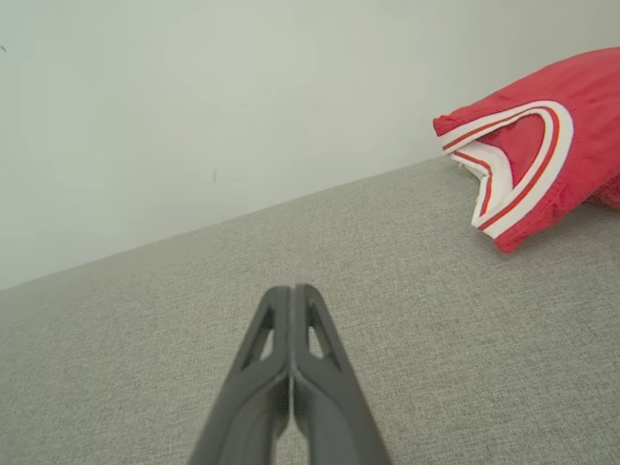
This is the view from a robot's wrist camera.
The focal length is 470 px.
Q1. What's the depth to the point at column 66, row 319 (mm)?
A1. 388 mm

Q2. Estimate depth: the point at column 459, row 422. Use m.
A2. 0.200 m

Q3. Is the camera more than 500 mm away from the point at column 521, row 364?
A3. nope

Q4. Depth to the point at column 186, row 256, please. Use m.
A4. 0.432 m

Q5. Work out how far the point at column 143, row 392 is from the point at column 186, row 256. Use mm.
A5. 176 mm

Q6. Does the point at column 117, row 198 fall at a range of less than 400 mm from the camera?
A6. nope

